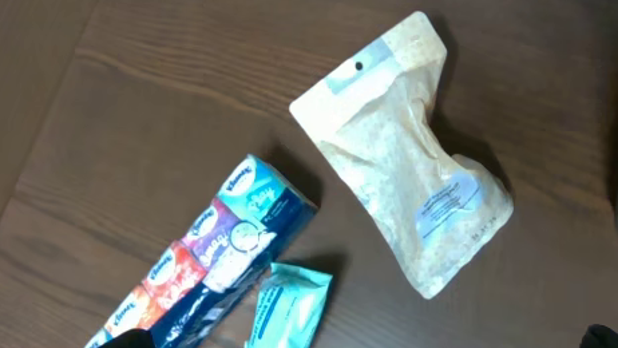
Query: What's the straight distance from the surface at (249,24) over to the colourful tissue pack @ (205,267)?
A: 282 mm
B: 469 mm
C: 102 mm
D: 169 mm
Result: A
Query: Quick one: depth of the teal packet @ (285,328)?
A: 515 mm
B: 365 mm
Result: B
Query: Is the camera more than 500 mm away from the beige pouch @ (419,180)?
A: No
B: Yes
Result: A
Query: Give me the depth of the colourful tissue pack @ (205,267).
A: 767 mm
B: 388 mm
C: 196 mm
Result: B
